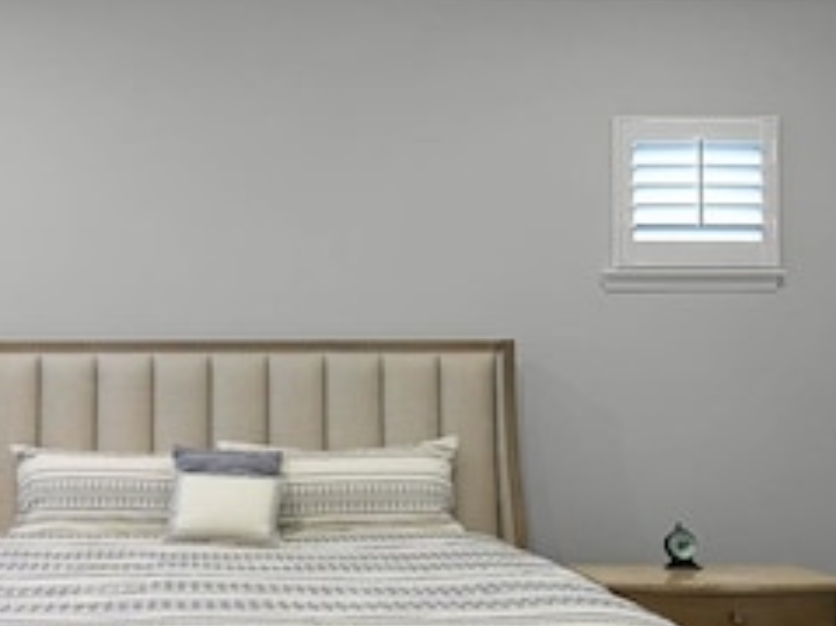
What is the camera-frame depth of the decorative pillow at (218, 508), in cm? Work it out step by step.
Edge pixels: (169, 508), (279, 512)
Physical span parallel to the image plane ~ 31.3 cm
Span in pixels = sqrt((279 - 169)**2 + (512 - 508)**2) = 110 px
Focal length ~ 1210 px
Distance = focal length * physical span / span in pixels = 1210 * 31.3 / 110 = 344.3 cm
